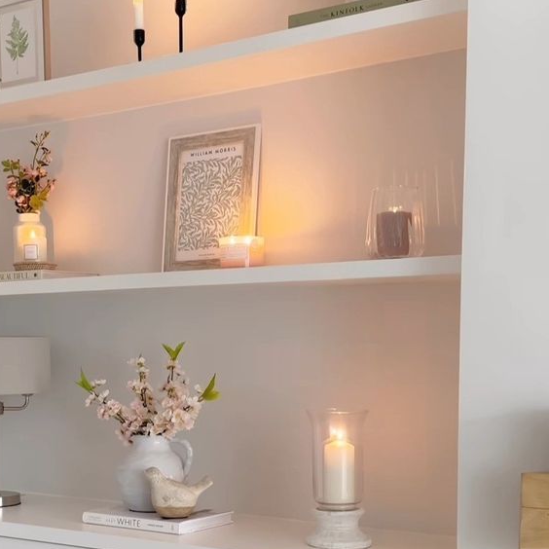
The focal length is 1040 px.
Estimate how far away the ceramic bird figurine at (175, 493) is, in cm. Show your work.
Edge pixels: (147, 482), (212, 483)
Physical span ≈ 15.4 cm
Span in pixels = √((212 − 147)² + (483 − 482)²) = 65 px
Depth = focal length × physical span / span in pixels = 1040 × 15.4 / 65 = 246.4 cm
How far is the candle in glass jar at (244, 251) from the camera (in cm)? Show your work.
Edge pixels: (217, 251), (264, 251)
Physical span ≈ 11.2 cm
Span in pixels = 264 − 217 = 47 px
Depth = focal length × physical span / span in pixels = 1040 × 11.2 / 47 = 247.8 cm
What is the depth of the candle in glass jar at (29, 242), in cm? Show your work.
Edge pixels: (31, 212), (31, 265)
Physical span ≈ 15.0 cm
Span in pixels = 265 − 212 = 53 px
Depth = focal length × physical span / span in pixels = 1040 × 15.0 / 53 = 294.3 cm
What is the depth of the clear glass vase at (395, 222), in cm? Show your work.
Edge pixels: (395, 185), (395, 258)
Physical span ≈ 15.6 cm
Span in pixels = 258 − 185 = 73 px
Depth = focal length × physical span / span in pixels = 1040 × 15.6 / 73 = 222.2 cm
